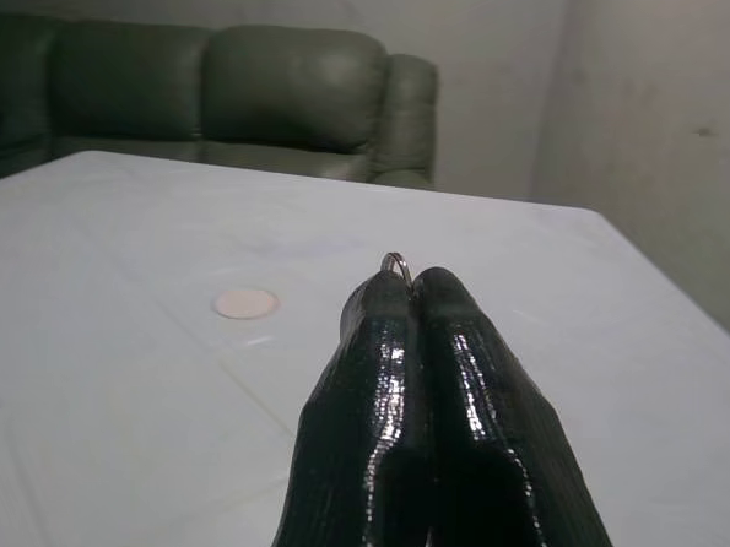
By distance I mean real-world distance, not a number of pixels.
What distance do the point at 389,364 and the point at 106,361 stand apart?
11.41 inches

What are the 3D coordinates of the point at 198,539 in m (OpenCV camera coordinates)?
(-0.068, 0.108, 0.204)

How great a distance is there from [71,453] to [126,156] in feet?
2.48

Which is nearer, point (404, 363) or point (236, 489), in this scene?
point (404, 363)

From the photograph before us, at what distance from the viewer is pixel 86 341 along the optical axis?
31.9 centimetres

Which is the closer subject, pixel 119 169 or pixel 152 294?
pixel 152 294

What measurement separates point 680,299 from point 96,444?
1.521 feet

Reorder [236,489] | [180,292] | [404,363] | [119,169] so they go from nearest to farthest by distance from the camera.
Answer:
[404,363]
[236,489]
[180,292]
[119,169]

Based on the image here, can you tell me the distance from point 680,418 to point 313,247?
32.7 centimetres

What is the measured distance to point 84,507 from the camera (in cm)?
21.3

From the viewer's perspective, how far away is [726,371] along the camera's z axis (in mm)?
348

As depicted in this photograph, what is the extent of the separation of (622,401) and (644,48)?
32.77 inches

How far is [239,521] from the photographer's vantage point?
8.37 inches

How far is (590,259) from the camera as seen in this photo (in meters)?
0.52

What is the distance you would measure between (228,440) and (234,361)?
0.07 meters

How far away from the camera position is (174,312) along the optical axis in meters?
0.36

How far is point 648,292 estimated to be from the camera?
1.494ft

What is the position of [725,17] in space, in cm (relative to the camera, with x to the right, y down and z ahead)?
(55.0, -39.0, 75.0)

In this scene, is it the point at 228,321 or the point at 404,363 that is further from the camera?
the point at 228,321

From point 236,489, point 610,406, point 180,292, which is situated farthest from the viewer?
point 180,292

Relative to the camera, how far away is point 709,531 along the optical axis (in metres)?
0.23

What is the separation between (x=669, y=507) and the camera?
239 millimetres

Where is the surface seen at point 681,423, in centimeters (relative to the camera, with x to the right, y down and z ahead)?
(18.8, 8.9, 29.5)
